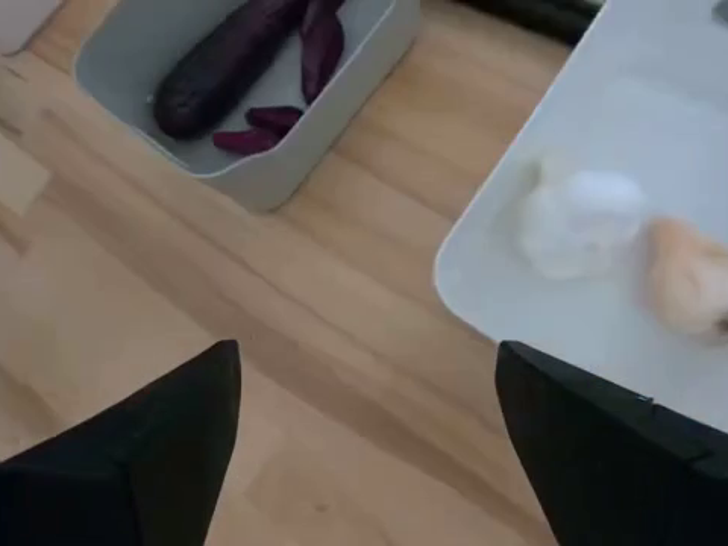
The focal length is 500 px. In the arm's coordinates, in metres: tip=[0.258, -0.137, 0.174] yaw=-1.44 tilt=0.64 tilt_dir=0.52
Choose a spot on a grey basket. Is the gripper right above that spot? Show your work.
Grey basket: at (278, 91)
Going straight down, the gripper lands at: (433, 379)
Gap right in the picture ≈ -0.095 m
Gap up in the picture ≈ 0.195 m
Picture right, in the arm's axes = (cos(yaw), sin(yaw)) = (cos(-1.44), sin(-1.44)) = (0.130, -0.991)
Picture up, in the arm's axes = (-sin(yaw), cos(yaw)) = (0.991, 0.130)
Move = gap right × picture right + gap up × picture up = -0.095 × (0.130, -0.991) + 0.195 × (0.991, 0.130) = (0.181, 0.119) m
Target = tip + move = (0.258, -0.137) + (0.181, 0.119) = (0.439, -0.018) m
Distance to move = √(0.181² + 0.119²) = 0.217 m
Lined up (within 0.02 m)? 0.217 ≥ 0.02, so no
